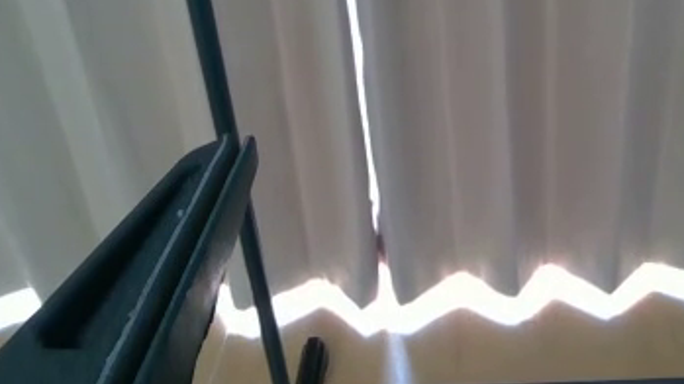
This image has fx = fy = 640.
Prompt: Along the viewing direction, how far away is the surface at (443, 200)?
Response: The camera is 41 in from the surface at (443, 200).

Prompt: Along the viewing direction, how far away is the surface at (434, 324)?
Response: The camera is 42 in from the surface at (434, 324).

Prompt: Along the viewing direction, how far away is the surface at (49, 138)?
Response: The camera is 43 in from the surface at (49, 138).

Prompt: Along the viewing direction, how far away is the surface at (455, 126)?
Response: The camera is 38 in from the surface at (455, 126).

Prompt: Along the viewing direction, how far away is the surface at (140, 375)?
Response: The camera is 5 in from the surface at (140, 375).

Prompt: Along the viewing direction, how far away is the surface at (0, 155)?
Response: The camera is 44 in from the surface at (0, 155).

